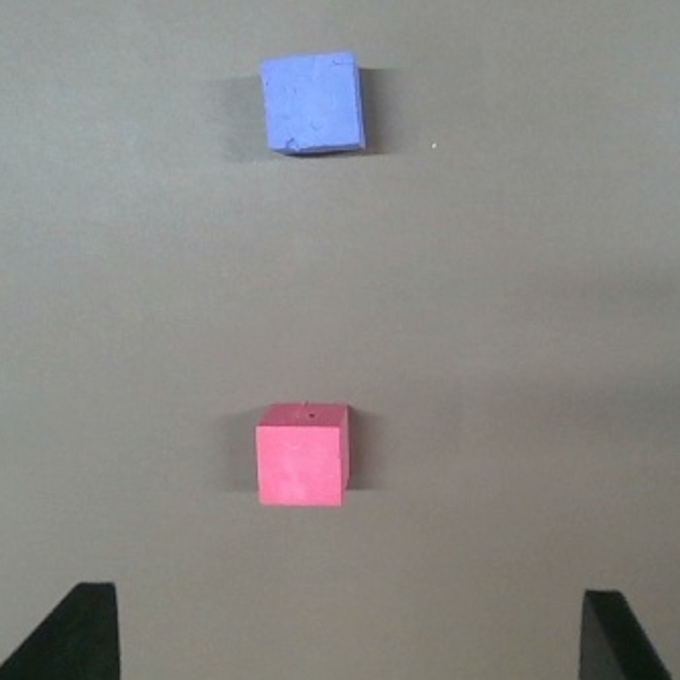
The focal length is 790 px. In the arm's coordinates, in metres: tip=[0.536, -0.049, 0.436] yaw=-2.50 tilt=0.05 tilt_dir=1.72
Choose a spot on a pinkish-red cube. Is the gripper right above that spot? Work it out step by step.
Pinkish-red cube: pixel (303, 457)
Spot straight below the gripper: (401, 341)
Gap right in the picture ≈ -0.069 m
Gap up in the picture ≈ -0.074 m
Picture right, in the arm's axes = (cos(yaw), sin(yaw)) = (cos(-2.50), sin(-2.50)) = (-0.801, -0.598)
Picture up, in the arm's axes = (-sin(yaw), cos(yaw)) = (0.598, -0.801)
Move = gap right × picture right + gap up × picture up = -0.069 × (-0.801, -0.598) + (-0.074) × (0.598, -0.801) = (0.011, 0.101) m
New position = tip + move = (0.536, -0.049) + (0.011, 0.101) = (0.547, 0.052) m
Length of the move = √(0.011² + 0.101²) = 0.102 m
Lined up (within 0.02 m)? 0.102 ≥ 0.02, so no
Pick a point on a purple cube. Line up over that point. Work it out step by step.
Purple cube: pixel (309, 104)
Spot straight below the gripper: (401, 341)
Gap right in the picture ≈ -0.055 m
Gap up in the picture ≈ 0.167 m
Picture right, in the arm's axes = (cos(yaw), sin(yaw)) = (cos(-2.50), sin(-2.50)) = (-0.801, -0.598)
Picture up, in the arm's axes = (-sin(yaw), cos(yaw)) = (0.598, -0.801)
Move = gap right × picture right + gap up × picture up = -0.055 × (-0.801, -0.598) + 0.167 × (0.598, -0.801) = (0.144, -0.101) m
New position = tip + move = (0.536, -0.049) + (0.144, -0.101) = (0.680, -0.150) m
Length of the move = √(0.144² + (-0.101)²) = 0.176 m
Lined up before moving (within 0.02 m)? 0.176 ≥ 0.02, so no
